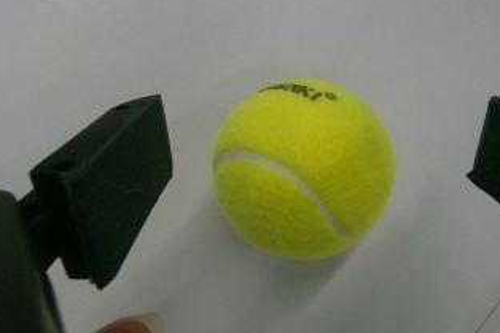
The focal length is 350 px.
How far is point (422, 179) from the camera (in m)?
0.167
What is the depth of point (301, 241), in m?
0.107
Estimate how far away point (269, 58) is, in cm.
17.7
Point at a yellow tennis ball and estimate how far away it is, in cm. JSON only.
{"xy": [306, 168], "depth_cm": 9.9}
